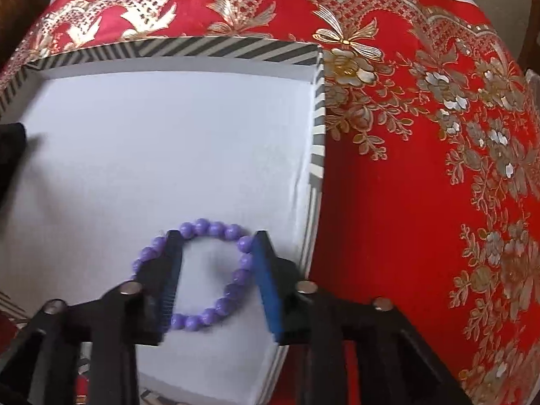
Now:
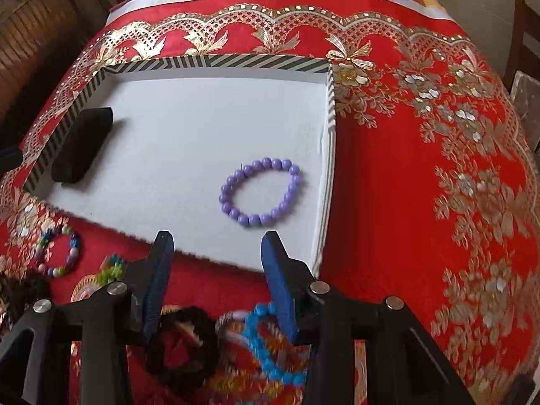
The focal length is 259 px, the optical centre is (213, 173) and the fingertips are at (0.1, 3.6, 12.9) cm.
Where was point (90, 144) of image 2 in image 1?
[1, 171]
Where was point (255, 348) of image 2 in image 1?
out of view
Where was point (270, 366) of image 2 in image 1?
out of view
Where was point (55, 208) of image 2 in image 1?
out of view
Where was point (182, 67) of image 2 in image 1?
[106, 59]
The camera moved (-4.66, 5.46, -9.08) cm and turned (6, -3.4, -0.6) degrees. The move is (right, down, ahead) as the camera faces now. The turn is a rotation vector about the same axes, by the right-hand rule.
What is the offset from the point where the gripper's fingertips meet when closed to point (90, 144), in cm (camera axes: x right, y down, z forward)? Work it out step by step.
In image 1: (1, 171)
Lens distortion: too large to triangulate
Depth ~ 28.9 cm
Right of the camera ~ -14.9 cm
Down from the camera ~ -3.6 cm
From the fingertips = (right, down, depth) - fingertips = (-14.9, -3.6, 28.9) - (0.1, 3.6, 12.9) = (-15.0, -7.2, 16.0) cm
Would closing now pinch that exact spot? no
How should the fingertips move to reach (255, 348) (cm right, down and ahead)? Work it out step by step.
In image 1: out of view, so can't triangulate
Depth ~ 14.2 cm
Right of the camera ~ 2.8 cm
Down from the camera ~ 11.6 cm
From the fingertips = (right, down, depth) - fingertips = (2.8, 11.6, 14.2) - (0.1, 3.6, 12.9) = (2.7, 8.0, 1.3) cm
Would closing now pinch that exact spot? no
